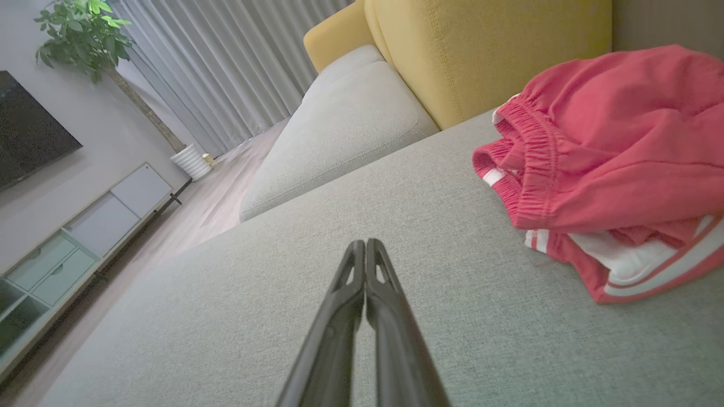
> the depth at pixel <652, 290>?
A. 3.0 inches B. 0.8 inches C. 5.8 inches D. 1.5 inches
C
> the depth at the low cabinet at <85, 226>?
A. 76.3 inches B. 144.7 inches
A
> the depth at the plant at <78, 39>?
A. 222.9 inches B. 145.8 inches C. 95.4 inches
C
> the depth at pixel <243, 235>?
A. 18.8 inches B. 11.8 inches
A
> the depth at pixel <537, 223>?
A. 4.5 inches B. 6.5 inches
B
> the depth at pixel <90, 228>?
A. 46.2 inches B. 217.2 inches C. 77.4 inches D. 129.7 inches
C
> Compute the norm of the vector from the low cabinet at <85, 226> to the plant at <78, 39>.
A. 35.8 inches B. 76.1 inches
B
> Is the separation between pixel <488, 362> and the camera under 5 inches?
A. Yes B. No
B
